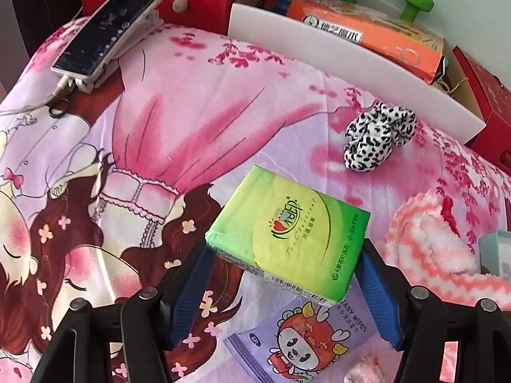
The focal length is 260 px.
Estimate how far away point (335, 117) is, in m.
0.257
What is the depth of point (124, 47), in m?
0.227
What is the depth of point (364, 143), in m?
0.198
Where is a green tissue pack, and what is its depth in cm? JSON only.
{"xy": [287, 233], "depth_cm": 10.6}
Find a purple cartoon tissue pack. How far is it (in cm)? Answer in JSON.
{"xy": [283, 353], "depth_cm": 12.9}
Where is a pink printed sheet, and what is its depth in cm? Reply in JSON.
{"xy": [87, 203], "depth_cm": 15.0}
